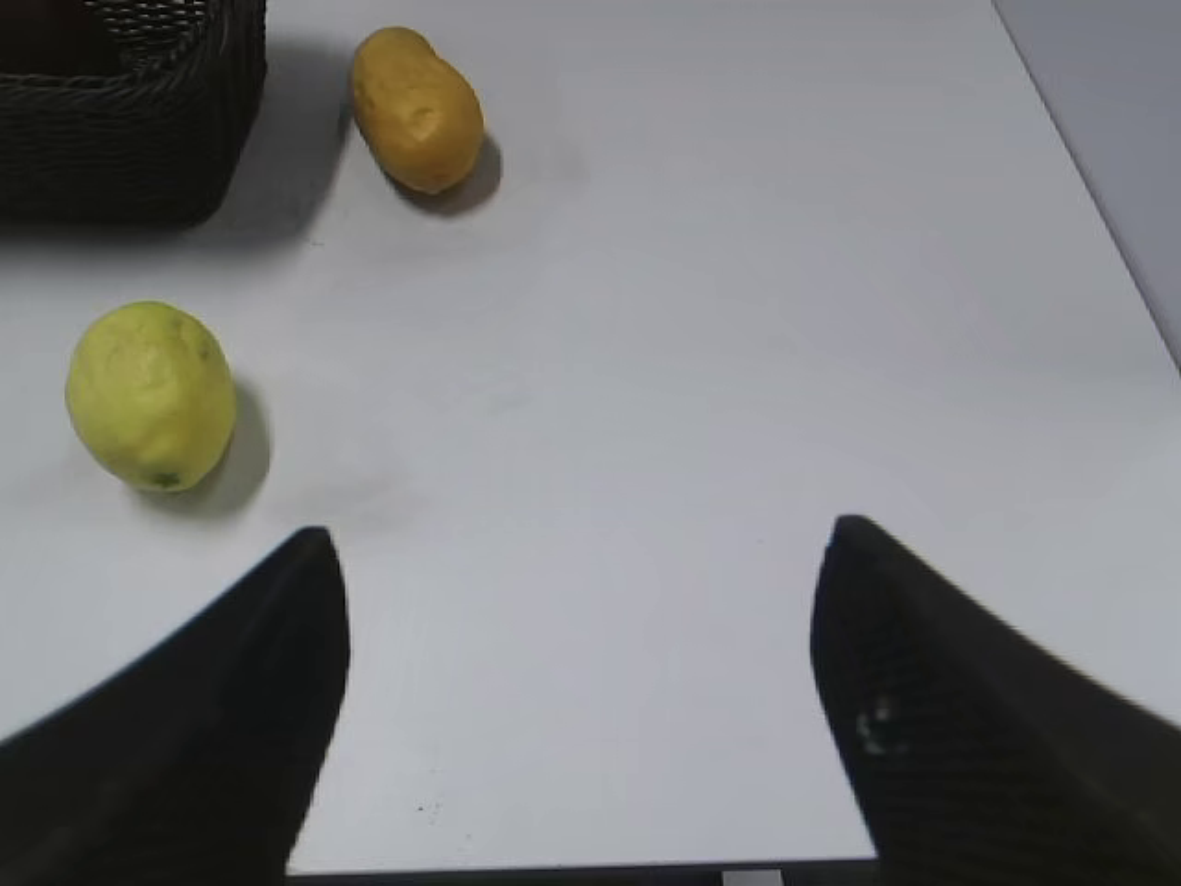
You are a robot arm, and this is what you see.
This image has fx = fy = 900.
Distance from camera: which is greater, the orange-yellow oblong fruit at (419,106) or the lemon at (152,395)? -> The more distant is the orange-yellow oblong fruit.
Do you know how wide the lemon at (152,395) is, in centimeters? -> I'd estimate 7.8 centimeters.
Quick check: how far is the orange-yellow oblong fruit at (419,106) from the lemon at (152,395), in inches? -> That's roughly 8.3 inches.
